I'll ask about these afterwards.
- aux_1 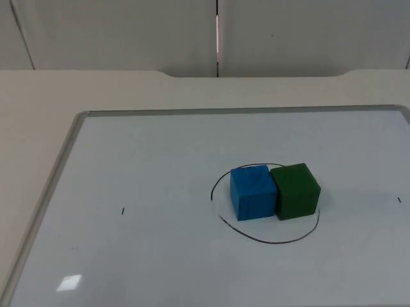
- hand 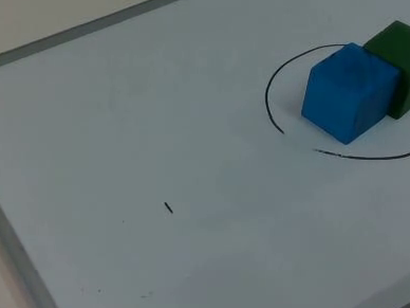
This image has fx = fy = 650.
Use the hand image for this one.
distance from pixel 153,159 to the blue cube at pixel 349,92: 6.2in
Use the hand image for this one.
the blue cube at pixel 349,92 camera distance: 19.6in
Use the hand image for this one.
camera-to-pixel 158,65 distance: 23.4in
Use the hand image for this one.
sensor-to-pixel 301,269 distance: 17.6in
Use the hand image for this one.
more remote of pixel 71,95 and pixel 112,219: Pixel 71,95
